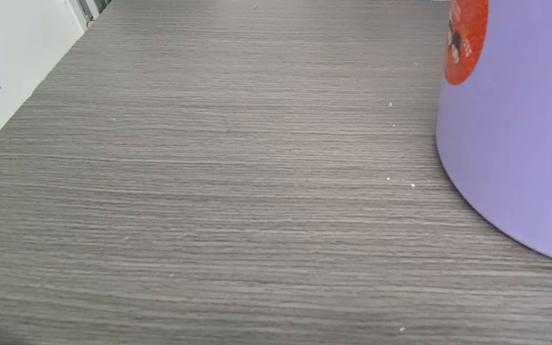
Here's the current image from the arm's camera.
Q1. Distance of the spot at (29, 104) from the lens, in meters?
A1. 0.297 meters

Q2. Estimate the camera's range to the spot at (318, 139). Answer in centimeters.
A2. 24.1 centimeters

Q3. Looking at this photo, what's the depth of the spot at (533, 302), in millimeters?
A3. 154 millimeters

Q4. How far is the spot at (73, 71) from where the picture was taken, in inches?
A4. 12.9 inches

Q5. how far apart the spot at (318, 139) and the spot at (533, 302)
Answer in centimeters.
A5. 14.4 centimeters

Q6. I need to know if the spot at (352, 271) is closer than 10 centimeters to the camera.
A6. No

